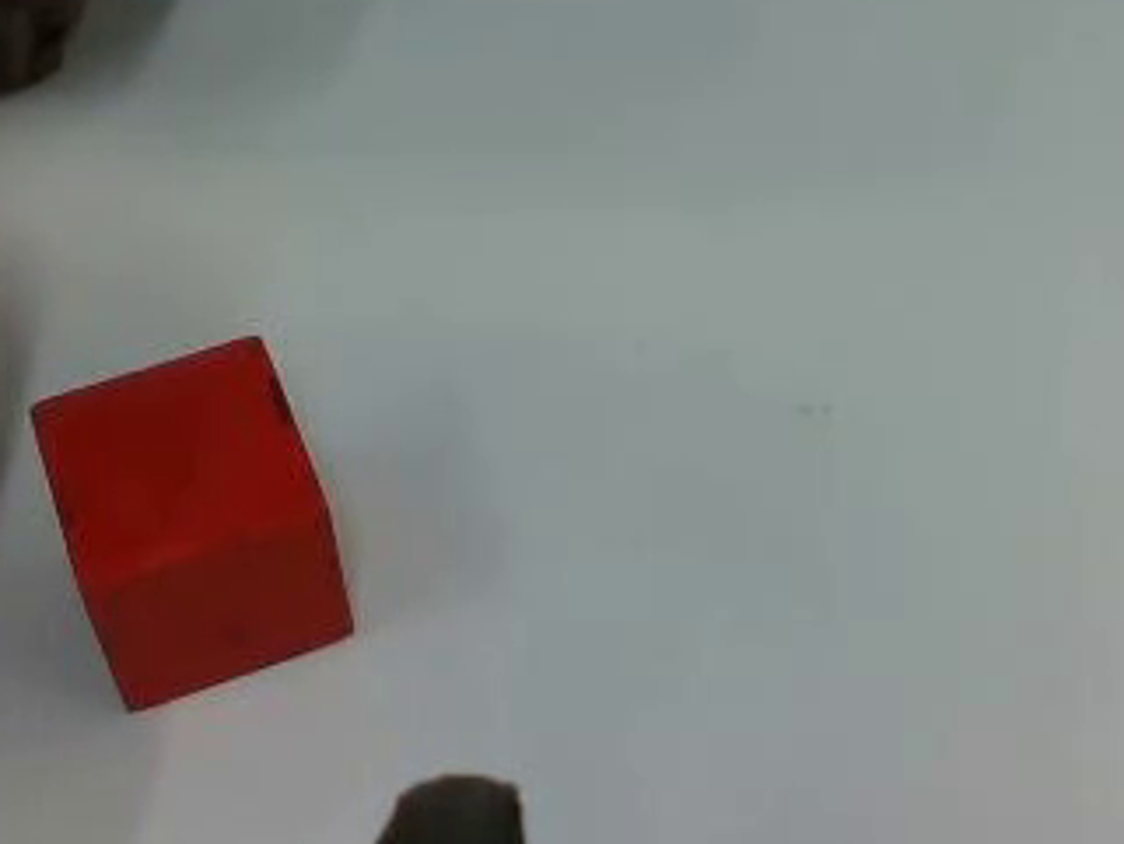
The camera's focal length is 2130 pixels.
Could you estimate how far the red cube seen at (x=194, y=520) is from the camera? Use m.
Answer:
0.410 metres
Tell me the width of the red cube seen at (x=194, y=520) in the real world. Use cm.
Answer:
4.8 centimetres
